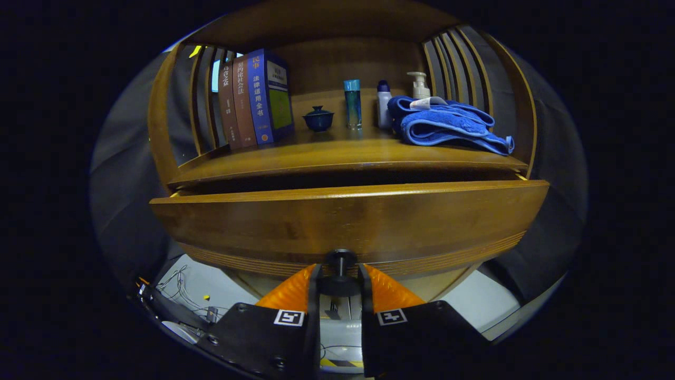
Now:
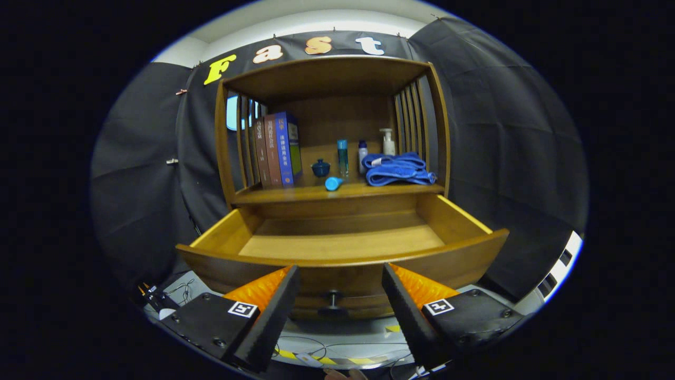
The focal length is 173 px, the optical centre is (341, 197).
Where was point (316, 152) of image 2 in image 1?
[314, 100]
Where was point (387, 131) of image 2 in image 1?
[419, 75]
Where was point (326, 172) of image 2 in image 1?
[326, 124]
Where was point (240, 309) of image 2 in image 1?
on the gripper
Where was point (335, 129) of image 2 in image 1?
[340, 71]
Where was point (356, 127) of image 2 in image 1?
[370, 69]
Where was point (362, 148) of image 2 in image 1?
[382, 91]
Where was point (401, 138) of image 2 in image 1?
[435, 87]
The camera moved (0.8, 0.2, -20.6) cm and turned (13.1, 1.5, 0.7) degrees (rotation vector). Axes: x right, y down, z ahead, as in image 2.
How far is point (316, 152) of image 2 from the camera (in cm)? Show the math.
Match in image 1: (314, 100)
Lens distortion: too large to triangulate
Depth ≈ 67.7 cm
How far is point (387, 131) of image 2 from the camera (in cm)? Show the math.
Match in image 1: (419, 75)
Lens distortion: too large to triangulate
Depth ≈ 55.8 cm
